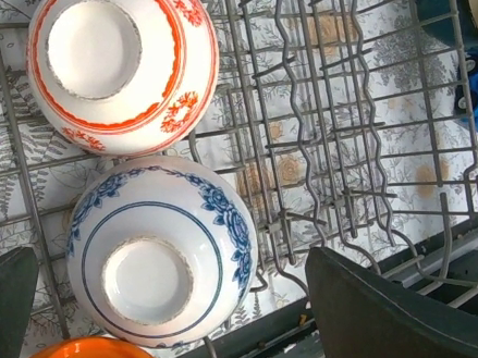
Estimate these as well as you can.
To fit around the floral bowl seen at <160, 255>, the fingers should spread 10.6 centimeters.
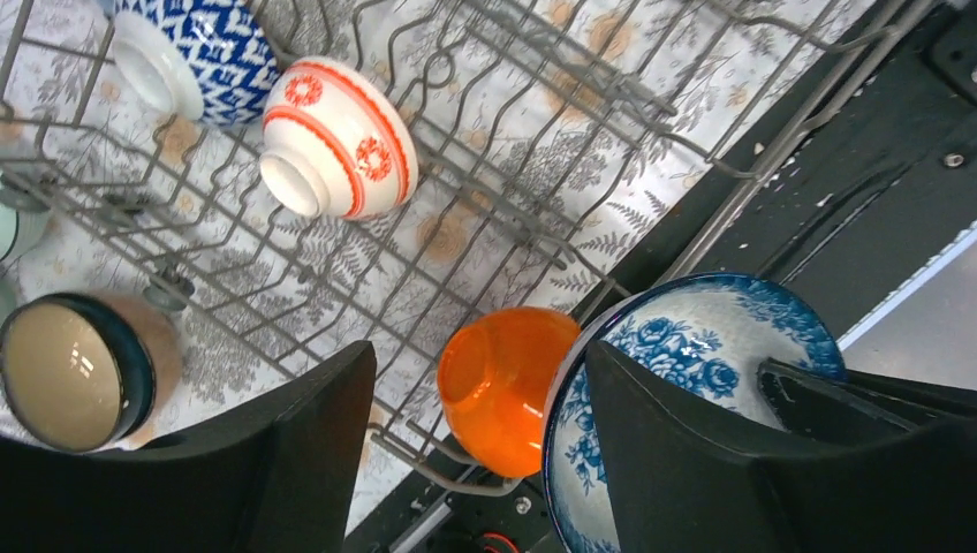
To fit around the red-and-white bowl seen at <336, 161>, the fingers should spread 9.0 centimeters.
